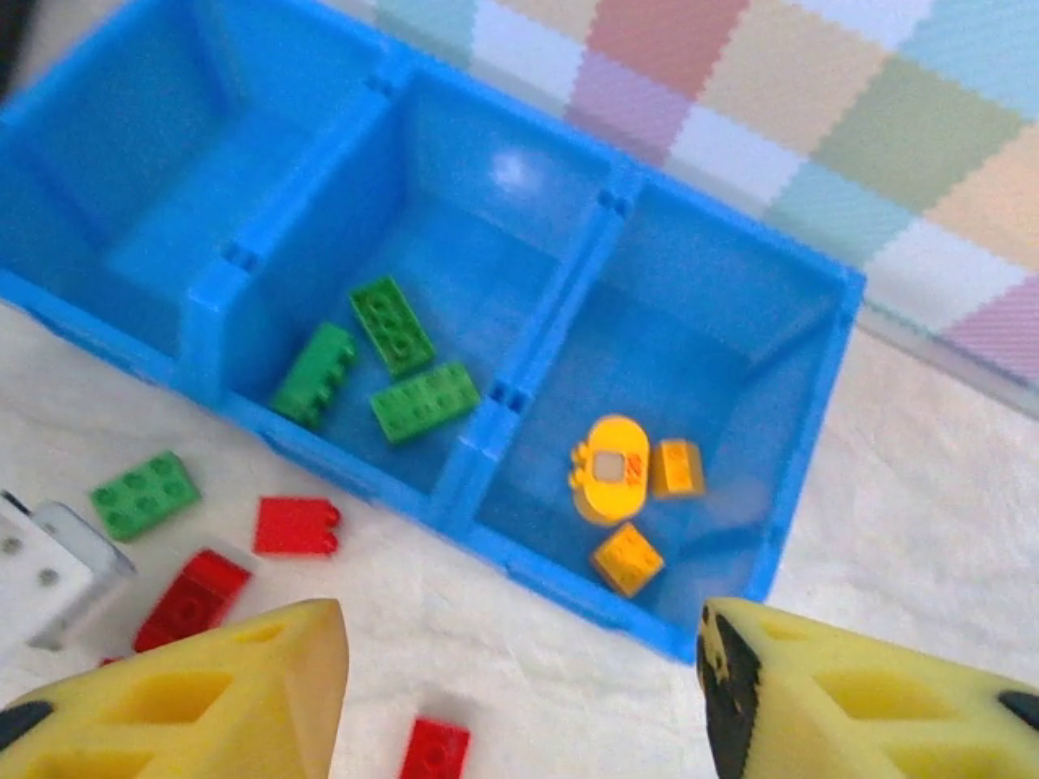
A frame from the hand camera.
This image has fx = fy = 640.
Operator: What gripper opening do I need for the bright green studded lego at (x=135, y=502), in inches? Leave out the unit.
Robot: 1.3
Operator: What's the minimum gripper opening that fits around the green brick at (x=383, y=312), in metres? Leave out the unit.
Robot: 0.034
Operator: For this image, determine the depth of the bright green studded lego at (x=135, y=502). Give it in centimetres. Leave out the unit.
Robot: 35.9
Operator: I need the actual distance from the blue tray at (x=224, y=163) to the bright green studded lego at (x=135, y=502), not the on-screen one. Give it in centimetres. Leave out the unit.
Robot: 25.2
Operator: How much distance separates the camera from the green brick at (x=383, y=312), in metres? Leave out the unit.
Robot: 0.414
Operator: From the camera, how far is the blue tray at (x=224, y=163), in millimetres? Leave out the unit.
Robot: 462
